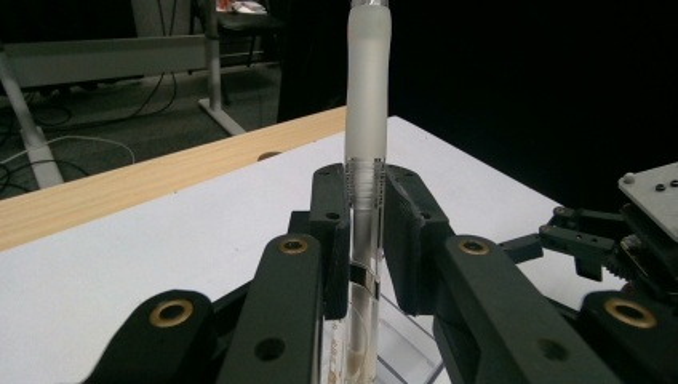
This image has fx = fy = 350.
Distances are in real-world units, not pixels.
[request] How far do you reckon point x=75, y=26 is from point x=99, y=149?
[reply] 1.5 feet.
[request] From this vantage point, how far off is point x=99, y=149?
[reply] 4.6 feet.
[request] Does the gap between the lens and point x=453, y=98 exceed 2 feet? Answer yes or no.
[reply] Yes.
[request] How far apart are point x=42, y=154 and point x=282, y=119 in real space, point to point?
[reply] 3.0 feet.
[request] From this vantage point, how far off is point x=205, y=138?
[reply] 5.2 feet.
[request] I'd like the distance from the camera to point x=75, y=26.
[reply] 4.3 feet.
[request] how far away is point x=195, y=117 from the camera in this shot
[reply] 5.7 feet.
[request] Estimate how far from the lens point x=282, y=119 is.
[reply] 5.0 feet.
